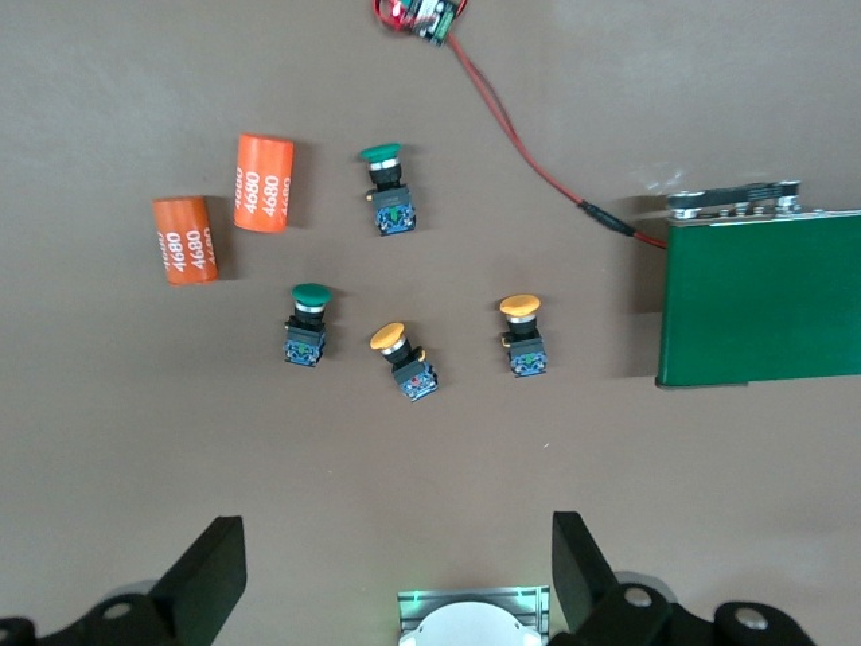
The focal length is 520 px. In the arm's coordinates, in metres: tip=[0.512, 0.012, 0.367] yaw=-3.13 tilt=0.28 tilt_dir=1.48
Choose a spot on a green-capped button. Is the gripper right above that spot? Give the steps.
Green-capped button: at (312, 295)
Spot straight below the gripper: (434, 254)
Error right in the picture ≈ -0.118 m
Error up in the picture ≈ -0.032 m
Picture right, in the arm's axes = (cos(yaw), sin(yaw)) = (cos(-3.13), sin(-3.13)) = (-1.000, -0.012)
Picture up, in the arm's axes = (-sin(yaw), cos(yaw)) = (0.012, -1.000)
Move = error right · picture right + error up · picture up = -0.118 · (-1.000, -0.012) + (-0.032) · (0.012, -1.000) = (0.118, 0.033) m
Target = tip + move = (0.512, 0.012) + (0.118, 0.033) = (0.630, 0.045) m
Distance to move = √(0.118² + 0.033²) = 0.123 m
Lined up (within 0.02 m)? 0.123 ≥ 0.02, so no
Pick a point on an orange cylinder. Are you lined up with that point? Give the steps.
Orange cylinder: at (264, 164)
Spot straight below the gripper: (434, 254)
Error right in the picture ≈ -0.145 m
Error up in the picture ≈ 0.091 m
Picture right, in the arm's axes = (cos(yaw), sin(yaw)) = (cos(-3.13), sin(-3.13)) = (-1.000, -0.012)
Picture up, in the arm's axes = (-sin(yaw), cos(yaw)) = (0.012, -1.000)
Move = error right · picture right + error up · picture up = -0.145 · (-1.000, -0.012) + 0.091 · (0.012, -1.000) = (0.146, -0.089) m
Target = tip + move = (0.512, 0.012) + (0.146, -0.089) = (0.658, -0.077) m
Distance to move = √(0.146² + (-0.089)²) = 0.171 m
Lined up (within 0.02 m)? 0.171 ≥ 0.02, so no
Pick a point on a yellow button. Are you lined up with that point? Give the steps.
Yellow button: at (390, 335)
Spot straight below the gripper: (434, 254)
Error right in the picture ≈ -0.044 m
Error up in the picture ≈ -0.073 m
Picture right, in the arm's axes = (cos(yaw), sin(yaw)) = (cos(-3.13), sin(-3.13)) = (-1.000, -0.012)
Picture up, in the arm's axes = (-sin(yaw), cos(yaw)) = (0.012, -1.000)
Move = error right · picture right + error up · picture up = -0.044 · (-1.000, -0.012) + (-0.073) · (0.012, -1.000) = (0.043, 0.074) m
Target = tip + move = (0.512, 0.012) + (0.043, 0.074) = (0.555, 0.086) m
Distance to move = √(0.043² + 0.074²) = 0.086 m
Lined up (within 0.02 m)? 0.086 ≥ 0.02, so no
